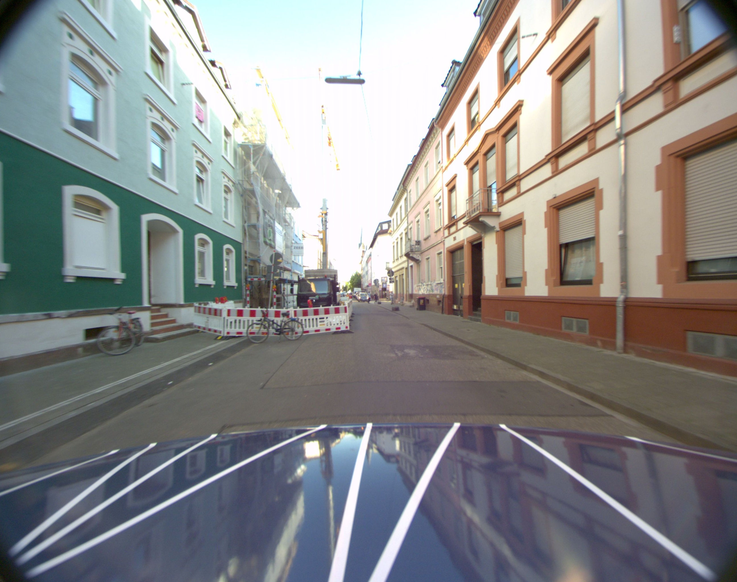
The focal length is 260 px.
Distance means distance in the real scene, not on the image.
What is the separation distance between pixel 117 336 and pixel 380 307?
23828 millimetres

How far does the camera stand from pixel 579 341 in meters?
6.53

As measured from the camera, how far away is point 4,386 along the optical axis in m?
4.46

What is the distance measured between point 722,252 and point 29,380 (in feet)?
39.9

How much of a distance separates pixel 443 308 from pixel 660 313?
11125mm

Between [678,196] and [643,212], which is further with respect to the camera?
[643,212]

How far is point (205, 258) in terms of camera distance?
11267mm

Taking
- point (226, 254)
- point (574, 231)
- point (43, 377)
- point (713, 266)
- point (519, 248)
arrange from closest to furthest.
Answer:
point (713, 266), point (43, 377), point (574, 231), point (519, 248), point (226, 254)

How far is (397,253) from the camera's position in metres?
31.7

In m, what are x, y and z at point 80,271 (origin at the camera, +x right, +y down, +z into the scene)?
(-6.83, -0.53, 6.10)

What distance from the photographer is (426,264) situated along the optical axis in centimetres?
1975

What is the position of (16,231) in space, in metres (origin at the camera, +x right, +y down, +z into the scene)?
(-6.52, -1.15, 4.78)

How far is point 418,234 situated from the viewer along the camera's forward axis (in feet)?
73.1

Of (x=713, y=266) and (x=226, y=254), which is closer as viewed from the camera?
(x=713, y=266)

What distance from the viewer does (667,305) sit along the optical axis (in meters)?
4.75

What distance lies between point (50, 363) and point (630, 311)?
38.7 ft

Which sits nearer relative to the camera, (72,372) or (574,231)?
(72,372)

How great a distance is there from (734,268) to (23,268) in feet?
41.0

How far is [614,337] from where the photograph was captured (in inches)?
222

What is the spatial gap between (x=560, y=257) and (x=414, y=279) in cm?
1585

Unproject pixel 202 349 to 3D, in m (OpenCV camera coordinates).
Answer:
(-4.91, 1.64, 7.59)

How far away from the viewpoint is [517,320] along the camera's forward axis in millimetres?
8987

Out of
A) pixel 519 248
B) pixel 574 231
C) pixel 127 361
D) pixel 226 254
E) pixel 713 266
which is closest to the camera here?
pixel 713 266
